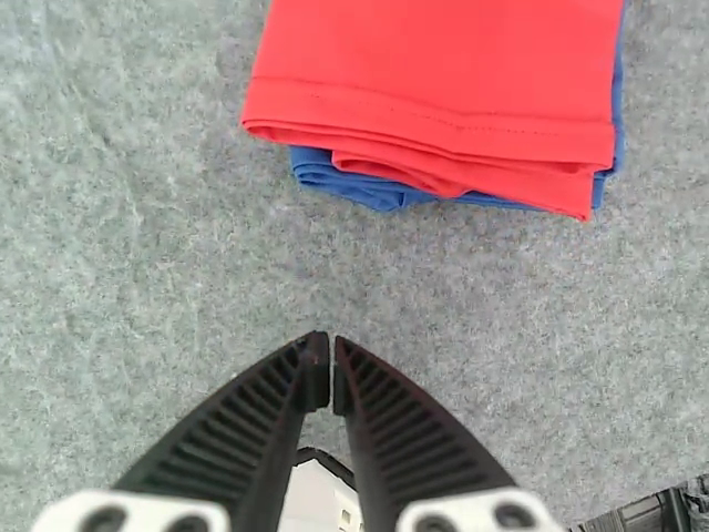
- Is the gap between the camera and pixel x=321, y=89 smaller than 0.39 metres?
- Yes.
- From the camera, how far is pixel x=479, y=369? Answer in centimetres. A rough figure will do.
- 25 centimetres.
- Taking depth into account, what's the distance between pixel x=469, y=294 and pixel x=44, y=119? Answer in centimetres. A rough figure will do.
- 21 centimetres.
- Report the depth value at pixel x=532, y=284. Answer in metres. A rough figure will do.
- 0.25 metres.
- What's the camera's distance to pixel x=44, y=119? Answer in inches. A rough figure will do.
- 9 inches.
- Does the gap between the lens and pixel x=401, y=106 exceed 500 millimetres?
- No.
